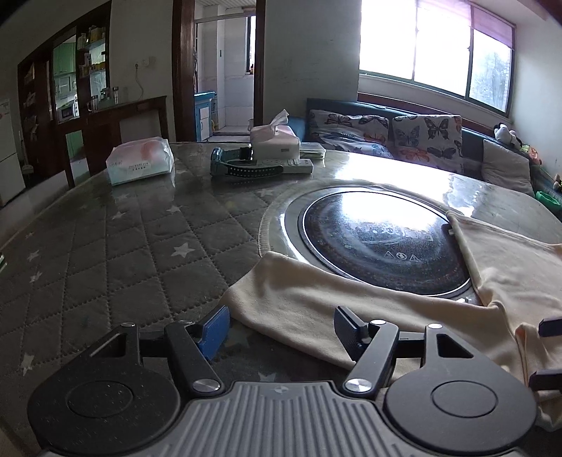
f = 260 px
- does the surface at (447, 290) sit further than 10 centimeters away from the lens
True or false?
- true
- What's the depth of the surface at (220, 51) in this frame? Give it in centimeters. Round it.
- Maybe 328 centimeters.
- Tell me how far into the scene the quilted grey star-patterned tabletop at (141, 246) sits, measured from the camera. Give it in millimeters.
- 261 millimeters from the camera.
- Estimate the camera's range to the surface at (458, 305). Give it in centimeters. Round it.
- Depth: 18 centimeters.
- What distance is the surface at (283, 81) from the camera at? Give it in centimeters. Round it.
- Its depth is about 180 centimeters.
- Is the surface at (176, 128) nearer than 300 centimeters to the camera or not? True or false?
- true
